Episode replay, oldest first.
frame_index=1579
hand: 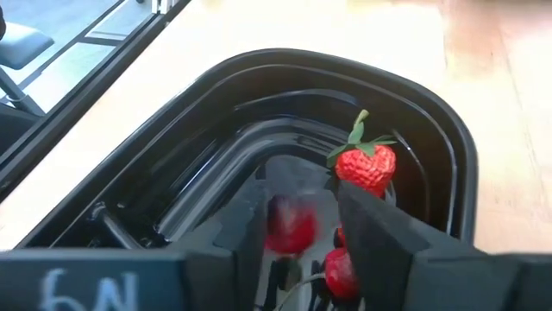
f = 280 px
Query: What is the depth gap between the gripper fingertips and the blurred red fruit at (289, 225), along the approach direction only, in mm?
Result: 39 mm.
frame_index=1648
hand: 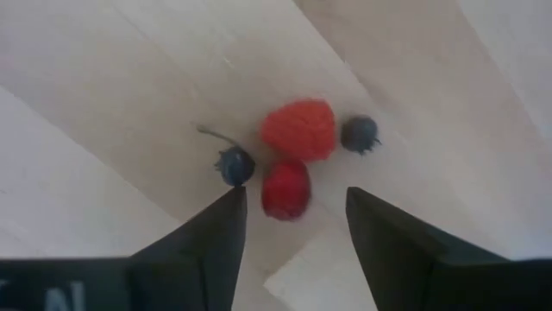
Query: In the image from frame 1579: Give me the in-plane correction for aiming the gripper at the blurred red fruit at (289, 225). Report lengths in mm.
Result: Left 3 mm, down 37 mm.
